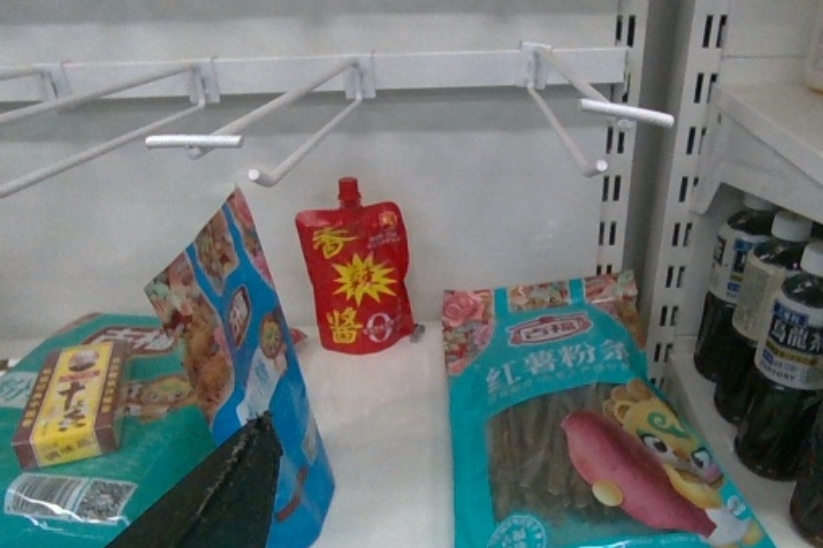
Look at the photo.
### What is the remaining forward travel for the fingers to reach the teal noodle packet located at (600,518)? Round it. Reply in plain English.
Looking down the gripper's axis, the fingertips are behind the teal noodle packet located at (600,518) by 21 cm.

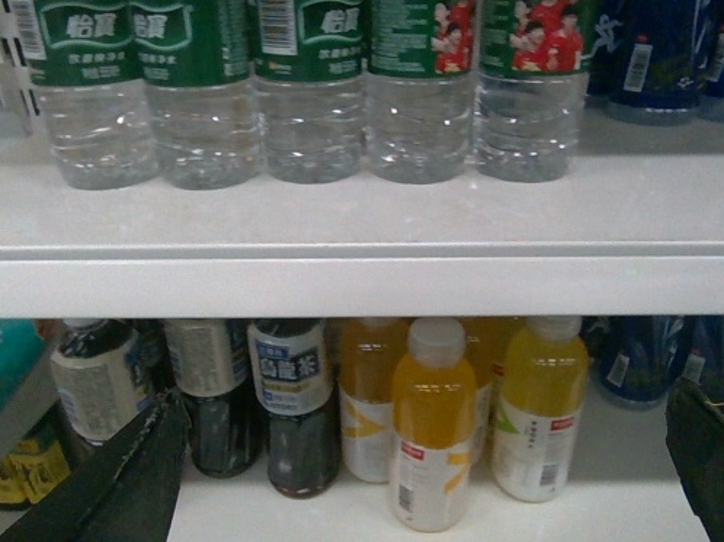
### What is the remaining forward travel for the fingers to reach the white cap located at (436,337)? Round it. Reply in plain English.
Looking down the gripper's axis, the fingertips are behind the white cap located at (436,337) by 26 cm.

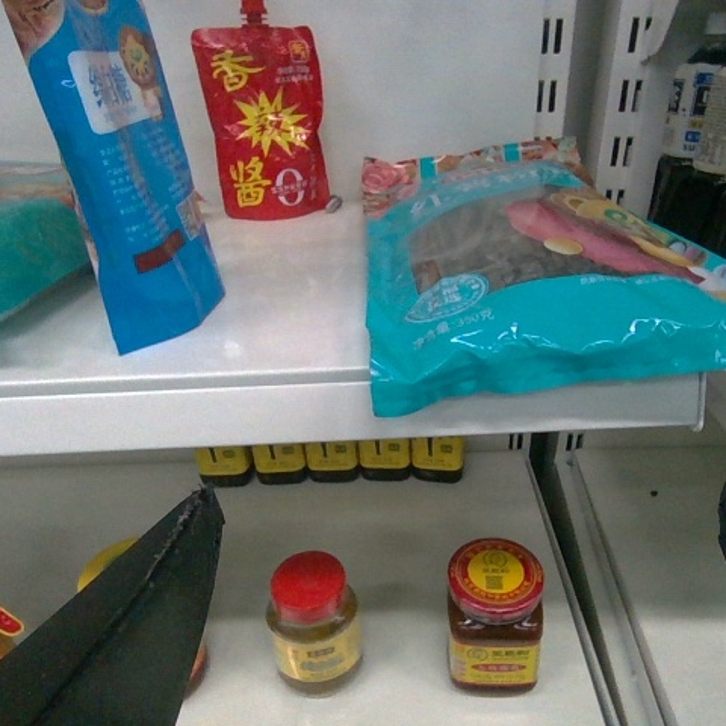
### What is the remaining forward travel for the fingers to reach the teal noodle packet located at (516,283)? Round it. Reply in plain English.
Looking down the gripper's axis, the fingertips are behind the teal noodle packet located at (516,283) by 20 cm.

